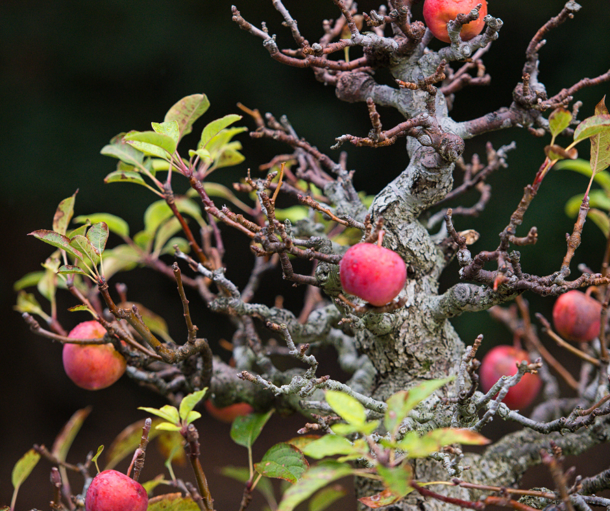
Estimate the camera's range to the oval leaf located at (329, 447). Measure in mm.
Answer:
401
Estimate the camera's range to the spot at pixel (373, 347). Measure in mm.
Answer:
573
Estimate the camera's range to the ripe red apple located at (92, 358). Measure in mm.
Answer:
584
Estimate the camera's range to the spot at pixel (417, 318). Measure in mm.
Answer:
555
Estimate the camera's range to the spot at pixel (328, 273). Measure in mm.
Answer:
522
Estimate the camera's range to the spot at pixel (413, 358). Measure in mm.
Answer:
559
